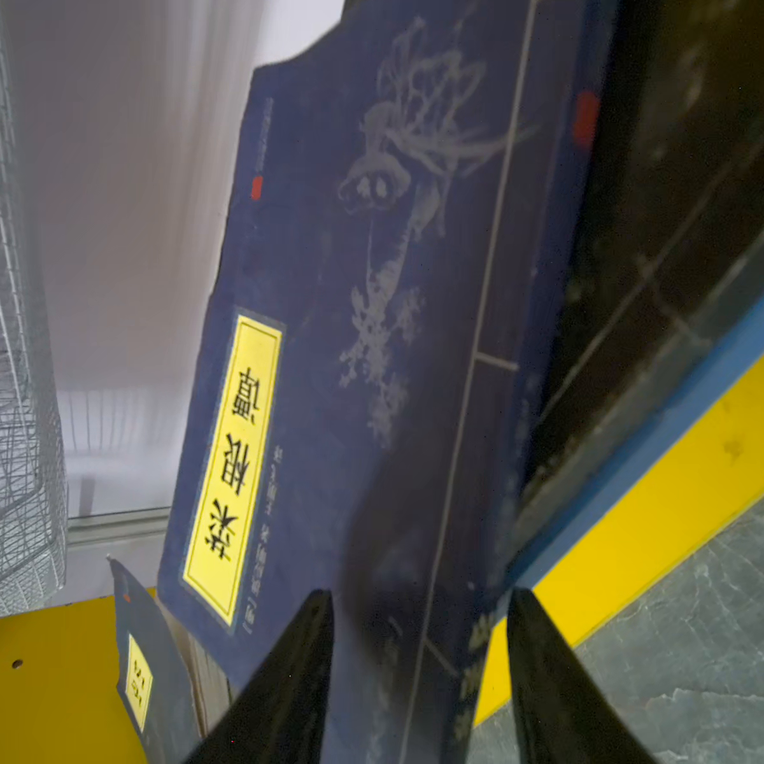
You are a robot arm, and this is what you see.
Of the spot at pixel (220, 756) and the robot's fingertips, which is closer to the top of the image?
the robot's fingertips

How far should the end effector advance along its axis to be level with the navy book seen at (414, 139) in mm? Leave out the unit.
43

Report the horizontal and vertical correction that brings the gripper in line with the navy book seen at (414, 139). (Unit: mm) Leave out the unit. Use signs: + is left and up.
(-1, 87)

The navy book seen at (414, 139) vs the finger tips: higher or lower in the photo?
higher

